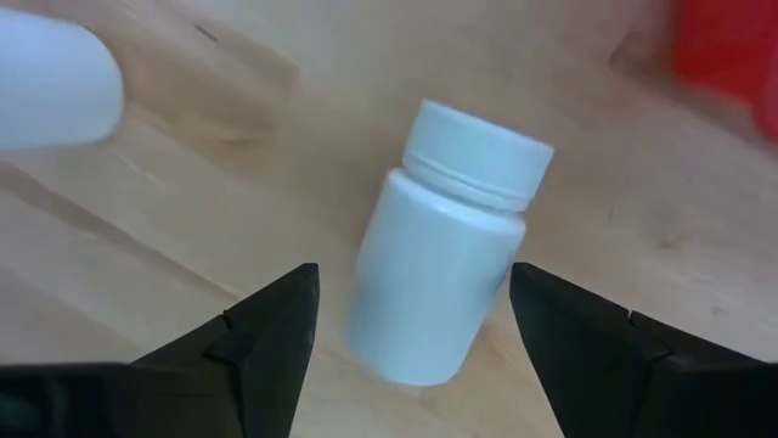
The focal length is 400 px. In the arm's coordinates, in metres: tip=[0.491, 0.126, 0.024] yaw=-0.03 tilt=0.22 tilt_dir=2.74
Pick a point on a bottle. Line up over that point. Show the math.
Bottle: pixel (444, 235)
Going straight down, the gripper lands at: (425, 284)
Gap right in the picture ≈ 0.004 m
Gap up in the picture ≈ 0.017 m
Picture right, in the arm's axes = (cos(yaw), sin(yaw)) = (cos(-0.03), sin(-0.03)) = (1.000, -0.030)
Picture up, in the arm's axes = (-sin(yaw), cos(yaw)) = (0.030, 1.000)
Move = gap right × picture right + gap up × picture up = 0.004 × (1.000, -0.030) + 0.017 × (0.030, 1.000) = (0.005, 0.017) m
Goal = tip + move = (0.491, 0.126) + (0.005, 0.017) = (0.496, 0.143) m
Length of the move = √(0.005² + 0.017²) = 0.018 m
Lined up before the move (within 0.02 m)? 0.018 < 0.02, so yes
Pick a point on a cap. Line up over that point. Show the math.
Cap: pixel (479, 159)
Going straight down, the gripper lands at: (425, 284)
Gap right in the picture ≈ 0.012 m
Gap up in the picture ≈ 0.035 m
Picture right, in the arm's axes = (cos(yaw), sin(yaw)) = (cos(-0.03), sin(-0.03)) = (1.000, -0.030)
Picture up, in the arm's axes = (-sin(yaw), cos(yaw)) = (0.030, 1.000)
Move = gap right × picture right + gap up × picture up = 0.012 × (1.000, -0.030) + 0.035 × (0.030, 1.000) = (0.013, 0.035) m
Goal = tip + move = (0.491, 0.126) + (0.013, 0.035) = (0.504, 0.161) m
Length of the move = √(0.013² + 0.035²) = 0.037 m
Lined up before the move (within 0.02 m)? 0.037 ≥ 0.02, so no
